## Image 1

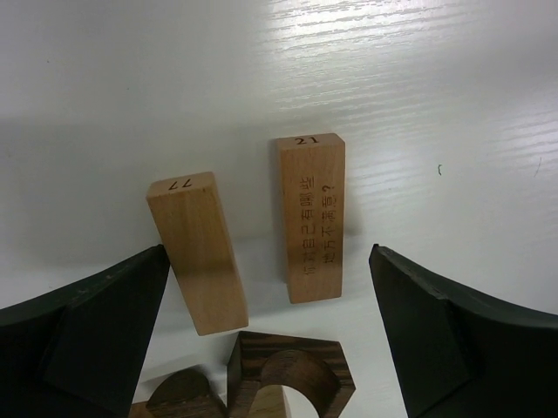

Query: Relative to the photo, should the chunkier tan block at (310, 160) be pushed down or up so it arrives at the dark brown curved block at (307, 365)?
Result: Down.
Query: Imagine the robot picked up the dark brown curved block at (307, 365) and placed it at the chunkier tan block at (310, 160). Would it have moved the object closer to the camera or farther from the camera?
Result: Closer.
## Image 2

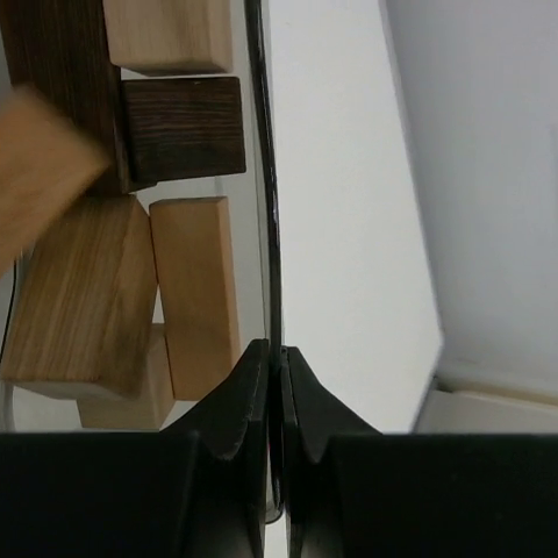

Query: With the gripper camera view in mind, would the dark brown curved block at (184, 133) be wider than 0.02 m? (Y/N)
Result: Y.
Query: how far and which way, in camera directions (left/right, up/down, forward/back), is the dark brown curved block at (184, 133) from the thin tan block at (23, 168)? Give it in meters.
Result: 0.034 m right / 0.015 m up / 0.021 m forward.
